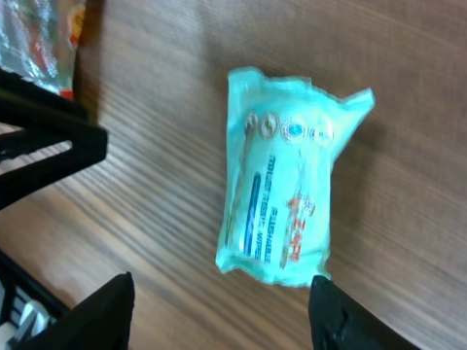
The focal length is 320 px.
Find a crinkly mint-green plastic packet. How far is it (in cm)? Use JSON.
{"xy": [294, 124], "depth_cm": 16.4}
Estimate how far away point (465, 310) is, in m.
0.177
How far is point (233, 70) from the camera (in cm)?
20.2
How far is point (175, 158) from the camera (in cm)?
23.2
